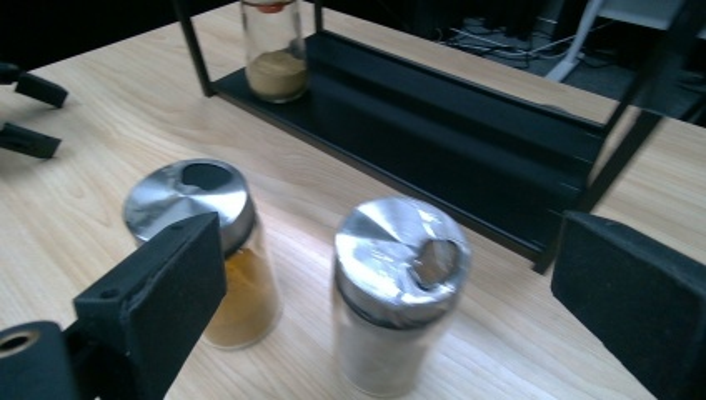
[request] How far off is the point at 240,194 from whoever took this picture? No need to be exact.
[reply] around 152 mm
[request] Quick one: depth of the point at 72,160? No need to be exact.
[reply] around 316 mm
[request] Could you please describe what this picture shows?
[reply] Two clear jars with shiny silver lids stand on a light wooden table between dark gripper fingers, with a third jar on a black rack behind them.
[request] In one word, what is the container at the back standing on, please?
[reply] Rack
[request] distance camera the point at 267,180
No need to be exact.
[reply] around 307 mm
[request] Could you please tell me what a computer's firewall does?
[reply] It monitors network traffic and blocks connections that aren't allowed.
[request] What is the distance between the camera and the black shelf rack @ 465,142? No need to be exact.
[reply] around 340 mm
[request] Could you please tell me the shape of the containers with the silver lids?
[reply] Round and cylindrical
